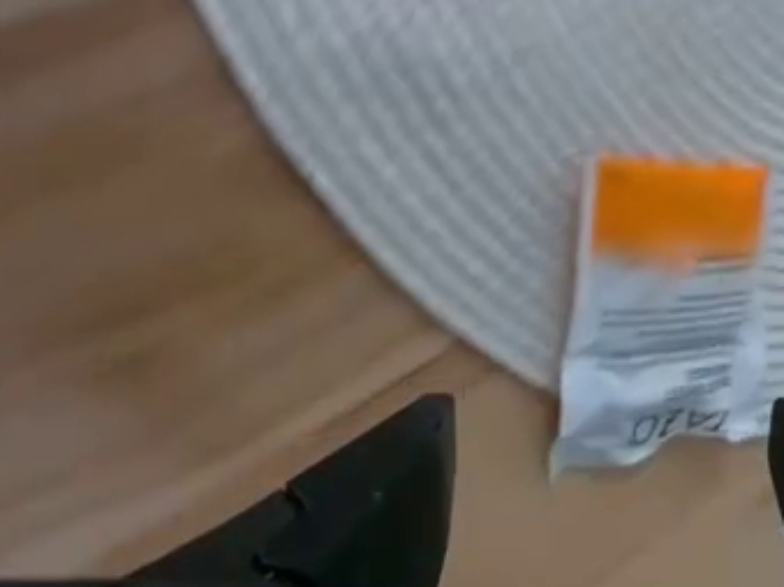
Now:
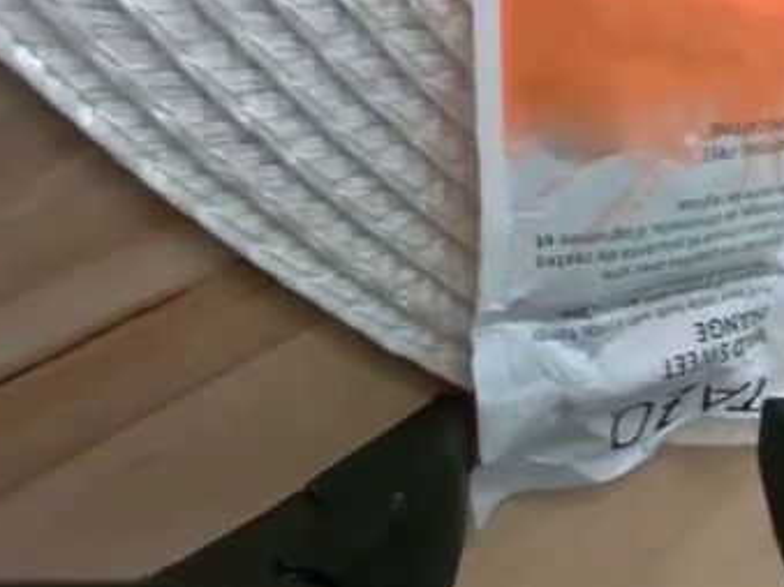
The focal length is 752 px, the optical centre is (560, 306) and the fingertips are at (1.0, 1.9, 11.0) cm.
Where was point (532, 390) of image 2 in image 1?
[591, 398]
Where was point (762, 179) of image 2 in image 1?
[729, 286]
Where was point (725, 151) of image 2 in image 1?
[708, 270]
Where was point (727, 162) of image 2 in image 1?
[709, 276]
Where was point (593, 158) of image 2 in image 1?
[634, 271]
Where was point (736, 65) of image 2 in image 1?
[715, 223]
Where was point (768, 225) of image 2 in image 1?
[732, 313]
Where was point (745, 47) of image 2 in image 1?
[721, 213]
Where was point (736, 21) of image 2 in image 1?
[717, 200]
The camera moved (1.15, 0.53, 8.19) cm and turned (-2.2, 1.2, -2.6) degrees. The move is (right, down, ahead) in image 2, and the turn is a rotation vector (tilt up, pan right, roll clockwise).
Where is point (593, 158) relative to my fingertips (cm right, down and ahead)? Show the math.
Match in image 1: (634, 271)
Lens distortion: small
Without the rotation = (634, 271) rotated by (2.2, -1.2, 2.6) degrees = (620, 245)
Disparity in y = 245 - 158 = 87 px
Pixels from centre = 245 - 306 = -61 px
Depth = (focal length · move down - pixels from centre · move ahead) / disparity = (752 · 0.53 - (-61) · 8.19) / 87 = (398.56 - (-499.59)) / 87 = 898.15 / 87 = 10.3 cm
Right of the camera = (x - centre x) · depth / focal length = (593 - 560) · 10.3 / 752 = 0.5 cm
Down from the camera = (y - centre y) · depth / focal length = (158 - 306) · 10.3 / 752 = -2.0 cm
From the fingertips = (right, down, depth) - fingertips = (0.5, -2.0, 10.3) - (1.0, 1.9, 11.0) = (-0.5, -3.9, -0.7) cm
Between the fingers? no
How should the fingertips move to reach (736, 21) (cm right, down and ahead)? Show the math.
Match in image 1: (717, 200)
Lens distortion: small
Without the rotation = (717, 200) rotated by (2.2, -1.2, 2.6) degrees = (707, 178)
Disparity in y = 178 - 21 = 157 px
Pixels from centre = 178 - 306 = -128 px
Depth = (focal length · move down - pixels from centre · move ahead) / disparity = (752 · 0.53 - (-128) · 8.19) / 157 = (398.56 - (-1048.32)) / 157 = 1446.88 / 157 = 9.2 cm
Right of the camera = (x - centre x) · depth / focal length = (736 - 560) · 9.2 / 752 = 2.2 cm
Down from the camera = (y - centre y) · depth / focal length = (21 - 306) · 9.2 / 752 = -3.5 cm
From the fingertips = (right, down, depth) - fingertips = (2.2, -3.5, 9.2) - (1.0, 1.9, 11.0) = (1.2, -5.4, -1.8) cm
Between the fingers? no
